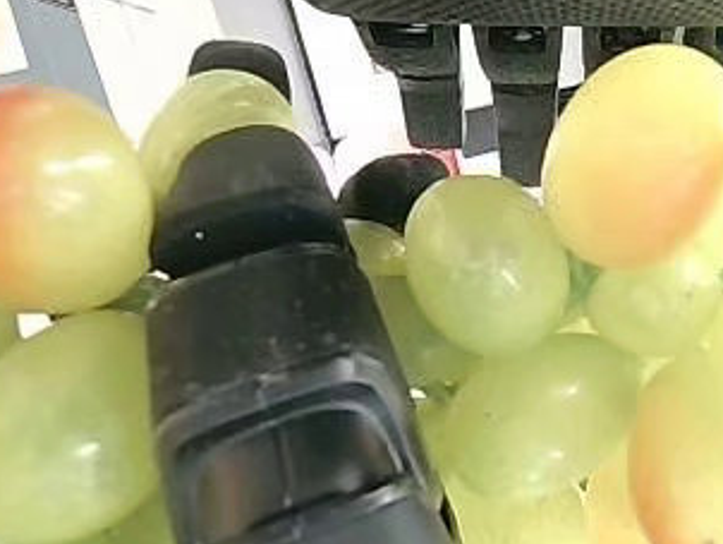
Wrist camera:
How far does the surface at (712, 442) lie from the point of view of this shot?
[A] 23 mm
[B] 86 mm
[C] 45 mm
[B]

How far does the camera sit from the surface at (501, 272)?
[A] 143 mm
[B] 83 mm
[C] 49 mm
[B]

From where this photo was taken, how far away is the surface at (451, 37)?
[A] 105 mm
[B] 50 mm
[A]

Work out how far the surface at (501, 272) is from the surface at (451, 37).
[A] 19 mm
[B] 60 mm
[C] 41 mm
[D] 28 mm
[C]

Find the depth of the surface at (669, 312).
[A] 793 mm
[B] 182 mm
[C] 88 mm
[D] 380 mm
[C]

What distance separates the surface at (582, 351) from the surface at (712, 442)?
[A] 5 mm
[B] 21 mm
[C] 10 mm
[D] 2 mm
[B]

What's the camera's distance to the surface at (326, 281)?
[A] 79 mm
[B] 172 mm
[A]

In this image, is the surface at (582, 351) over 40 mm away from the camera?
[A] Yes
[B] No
[A]

